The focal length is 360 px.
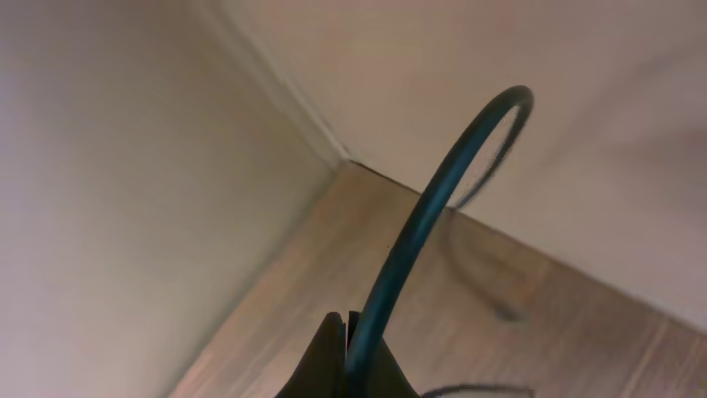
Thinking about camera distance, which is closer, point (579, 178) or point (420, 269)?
point (579, 178)

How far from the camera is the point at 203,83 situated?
0.475 m

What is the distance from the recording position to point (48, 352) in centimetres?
47.0

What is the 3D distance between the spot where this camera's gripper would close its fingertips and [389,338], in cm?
43.8

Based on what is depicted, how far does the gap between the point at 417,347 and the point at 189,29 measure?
49.9 cm

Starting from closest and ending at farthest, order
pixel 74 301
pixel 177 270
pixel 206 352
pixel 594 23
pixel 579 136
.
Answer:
pixel 594 23, pixel 579 136, pixel 74 301, pixel 177 270, pixel 206 352

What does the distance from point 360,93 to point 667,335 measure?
16.57 inches

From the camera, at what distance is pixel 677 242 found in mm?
285

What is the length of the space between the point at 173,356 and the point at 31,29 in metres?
0.517

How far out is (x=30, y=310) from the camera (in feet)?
1.430

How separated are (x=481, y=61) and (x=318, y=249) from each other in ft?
1.425

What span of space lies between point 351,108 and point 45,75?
337 mm

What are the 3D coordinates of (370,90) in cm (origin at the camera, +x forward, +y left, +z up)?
(40.8, -2.4, 12.3)

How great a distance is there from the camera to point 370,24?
309mm

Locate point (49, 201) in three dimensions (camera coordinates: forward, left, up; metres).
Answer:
(0.405, 0.344, -0.004)

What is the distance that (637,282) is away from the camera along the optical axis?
37.4 cm

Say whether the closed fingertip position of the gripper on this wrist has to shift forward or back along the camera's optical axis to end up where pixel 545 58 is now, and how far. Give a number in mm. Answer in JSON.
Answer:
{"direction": "forward", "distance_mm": 128}

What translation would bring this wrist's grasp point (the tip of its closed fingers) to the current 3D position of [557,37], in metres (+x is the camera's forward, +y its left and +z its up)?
(0.111, -0.120, 0.128)

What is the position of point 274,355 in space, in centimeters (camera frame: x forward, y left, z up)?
(56.6, 12.0, -24.9)

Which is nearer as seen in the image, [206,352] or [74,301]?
[74,301]

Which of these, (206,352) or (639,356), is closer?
(639,356)

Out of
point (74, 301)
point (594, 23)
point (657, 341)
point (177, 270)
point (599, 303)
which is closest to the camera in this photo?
point (594, 23)

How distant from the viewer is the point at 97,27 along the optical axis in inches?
14.81

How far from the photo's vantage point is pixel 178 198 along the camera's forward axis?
51.3 centimetres

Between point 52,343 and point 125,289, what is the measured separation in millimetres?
102

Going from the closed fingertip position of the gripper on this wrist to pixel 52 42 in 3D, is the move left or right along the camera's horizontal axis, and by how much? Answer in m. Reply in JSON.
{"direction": "left", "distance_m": 0.298}

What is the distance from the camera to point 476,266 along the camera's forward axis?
49.0 cm
